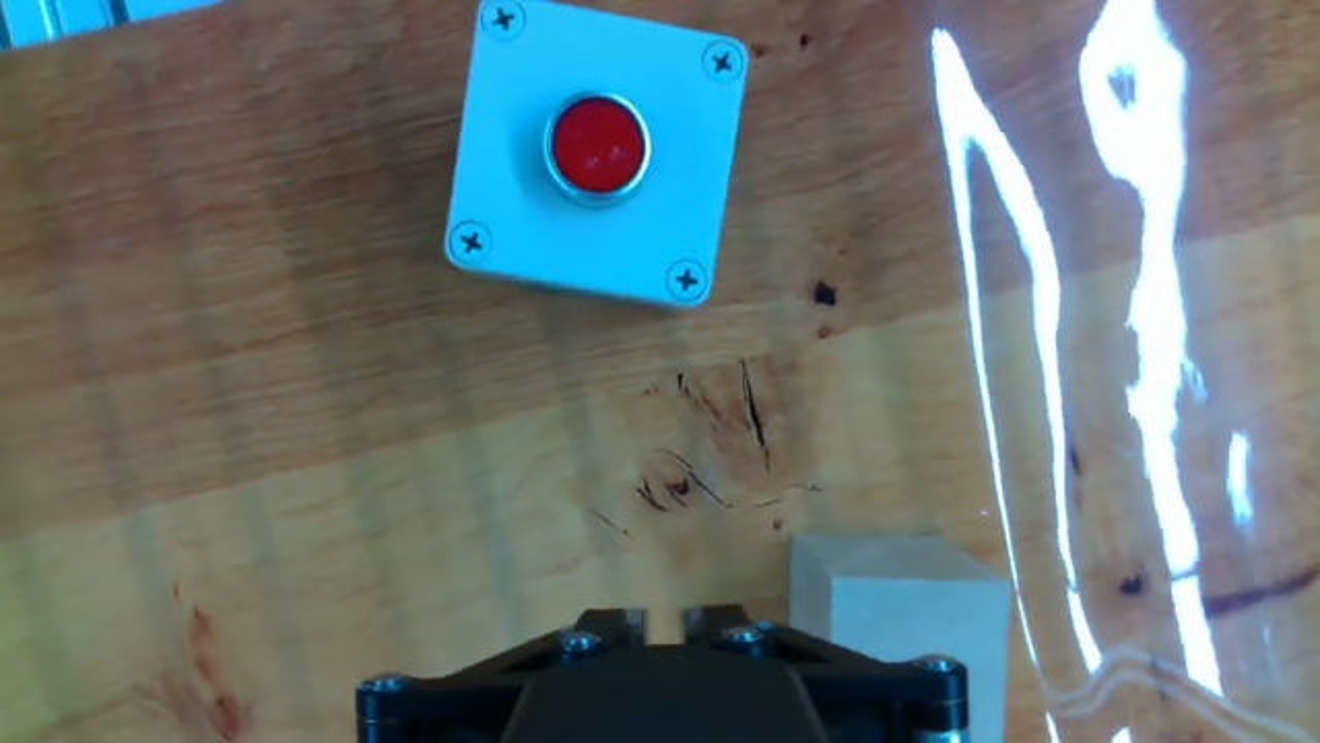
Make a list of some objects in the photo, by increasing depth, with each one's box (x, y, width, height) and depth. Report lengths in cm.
white box with red button: [446, 0, 303, 308], 24.1 cm
gray cube: [790, 535, 223, 208], 29.5 cm

